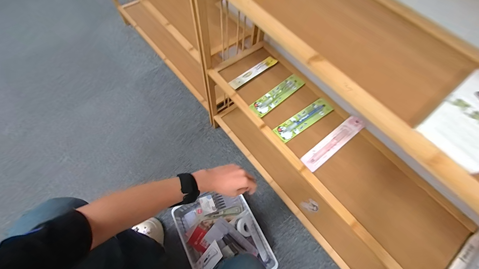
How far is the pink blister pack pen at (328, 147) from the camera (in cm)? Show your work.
Edges: (306, 166), (359, 118)
True size across the view ≈ 18.8 cm
Apparent size = √((359 - 306)² + (166 - 118)²) = 72 px
Focal length ≈ 200 px
Distance from the camera = focal length × true size / apparent size = 200 × 18.8 / 72 = 52.2 cm
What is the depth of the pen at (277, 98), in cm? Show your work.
Edges: (254, 112), (299, 78)
True size across the view ≈ 16.2 cm
Apparent size = √((299 - 254)² + (112 - 78)²) = 56 px
Distance from the camera = focal length × true size / apparent size = 200 × 16.2 / 56 = 57.9 cm
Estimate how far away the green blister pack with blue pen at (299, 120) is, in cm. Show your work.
Edges: (278, 136), (328, 102)
True size across the view ≈ 16.3 cm
Apparent size = √((328 - 278)² + (136 - 102)²) = 60 px
Distance from the camera = focal length × true size / apparent size = 200 × 16.3 / 60 = 54.3 cm
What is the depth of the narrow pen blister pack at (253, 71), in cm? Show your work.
Edges: (231, 87), (274, 58)
True size across the view ≈ 15.6 cm
Apparent size = √((274 - 231)² + (87 - 58)²) = 52 px
Distance from the camera = focal length × true size / apparent size = 200 × 15.6 / 52 = 60.0 cm
